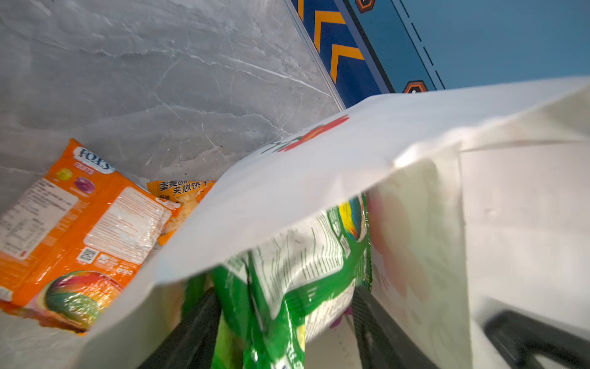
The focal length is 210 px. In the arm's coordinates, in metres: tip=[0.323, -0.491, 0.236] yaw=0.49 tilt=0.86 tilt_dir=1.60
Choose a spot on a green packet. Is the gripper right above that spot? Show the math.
Green packet: at (285, 286)
Going straight down, the gripper lands at: (281, 298)
Error right in the image ≈ 0.003 m
Error up in the image ≈ 0.004 m
Image right, in the arm's axes = (cos(yaw), sin(yaw)) = (cos(0.49), sin(0.49)) = (0.882, 0.471)
Image up, in the arm's axes = (-sin(yaw), cos(yaw)) = (-0.471, 0.882)
Move = error right × image right + error up × image up = 0.003 × (0.882, 0.471) + 0.004 × (-0.471, 0.882) = (0.001, 0.005) m
New position = tip + move = (0.323, -0.491) + (0.001, 0.005) = (0.324, -0.486) m
Length of the move = √(0.001² + 0.005²) = 0.005 m
Lined up (within 0.02 m)? 0.005 < 0.02, so yes
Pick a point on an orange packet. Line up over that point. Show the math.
Orange packet: at (80, 229)
Going straight down, the gripper lands at: (281, 298)
Error right in the image ≈ -0.128 m
Error up in the image ≈ 0.036 m
Image right, in the arm's axes = (cos(yaw), sin(yaw)) = (cos(0.49), sin(0.49)) = (0.882, 0.471)
Image up, in the arm's axes = (-sin(yaw), cos(yaw)) = (-0.471, 0.882)
Move = error right × image right + error up × image up = -0.128 × (0.882, 0.471) + 0.036 × (-0.471, 0.882) = (-0.130, -0.029) m
New position = tip + move = (0.323, -0.491) + (-0.130, -0.029) = (0.193, -0.520) m
Length of the move = √((-0.130)² + (-0.029)²) = 0.133 m
Already lined up (within 0.02 m)? 0.133 ≥ 0.02, so no
